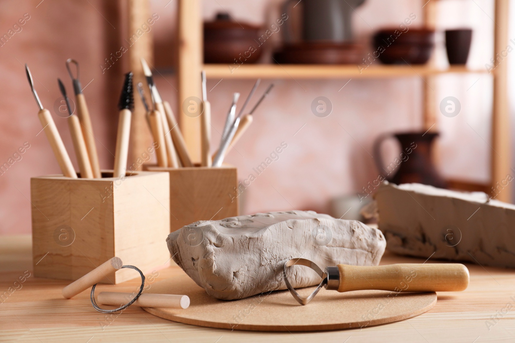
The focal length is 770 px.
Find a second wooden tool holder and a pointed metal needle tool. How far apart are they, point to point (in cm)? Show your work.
Second wooden tool holder: at (99, 224), depth ≈ 72.9 cm
Pointed metal needle tool: at (52, 133), depth ≈ 75.5 cm
Gap in the image plane ≈ 10.1 cm
Depth gap = 75.5 − 72.9 = 2.6 cm
Total distance = √(gap in the image plane² + depth gap²) = √(10.1² + 2.6²) = 10.4 cm
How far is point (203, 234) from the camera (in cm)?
66.5
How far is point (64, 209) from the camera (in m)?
0.74
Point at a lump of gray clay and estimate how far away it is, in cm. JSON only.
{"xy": [268, 251], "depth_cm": 67.8}
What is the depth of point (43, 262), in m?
0.76
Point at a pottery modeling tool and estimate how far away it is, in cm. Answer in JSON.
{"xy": [385, 278], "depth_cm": 67.7}
